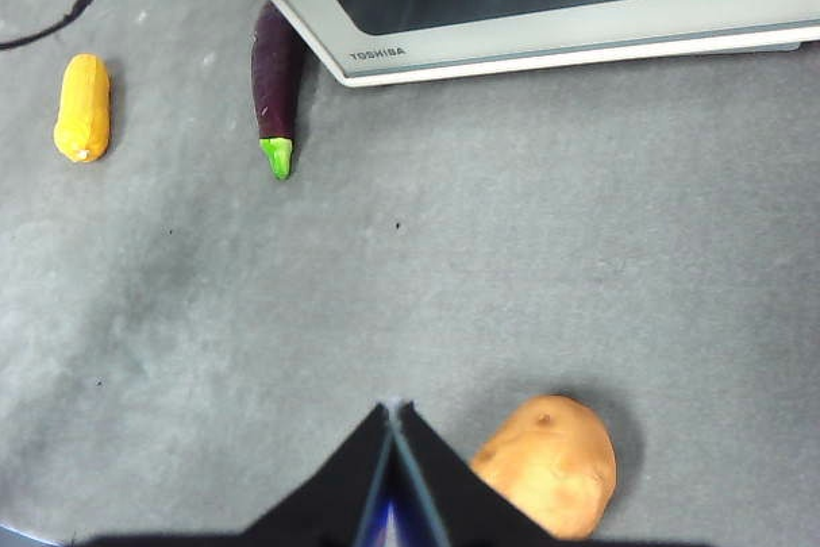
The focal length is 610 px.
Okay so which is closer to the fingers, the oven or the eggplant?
oven

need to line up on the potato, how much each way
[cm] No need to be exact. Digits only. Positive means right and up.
(+7, -10)

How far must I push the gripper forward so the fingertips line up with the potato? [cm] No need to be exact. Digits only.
12

